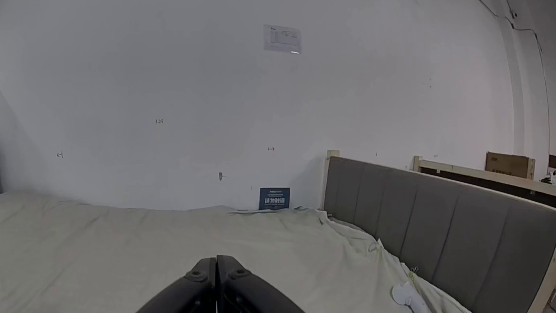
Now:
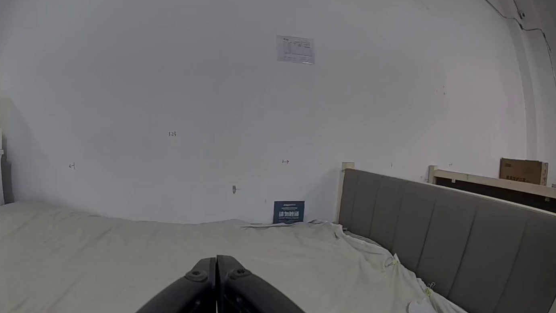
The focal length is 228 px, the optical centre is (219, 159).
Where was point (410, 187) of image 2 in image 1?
[394, 174]
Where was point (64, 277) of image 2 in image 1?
[54, 263]
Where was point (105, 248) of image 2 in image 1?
[94, 234]
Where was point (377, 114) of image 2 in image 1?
[362, 104]
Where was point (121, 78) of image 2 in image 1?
[109, 66]
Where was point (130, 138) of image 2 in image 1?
[118, 126]
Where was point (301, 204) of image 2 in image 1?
[287, 191]
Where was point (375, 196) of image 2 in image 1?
[359, 183]
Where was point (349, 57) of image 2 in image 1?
[336, 48]
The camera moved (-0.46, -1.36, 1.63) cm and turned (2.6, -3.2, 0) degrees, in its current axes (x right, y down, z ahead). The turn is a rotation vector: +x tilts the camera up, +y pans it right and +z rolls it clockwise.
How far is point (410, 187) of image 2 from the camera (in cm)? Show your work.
Match in image 1: (394, 174)
Lens distortion: too large to triangulate
Estimated depth ≈ 58.8 cm
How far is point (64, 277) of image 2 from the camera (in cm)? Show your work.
Match in image 1: (54, 263)
Lens distortion: too large to triangulate
Estimated depth ≈ 51.7 cm
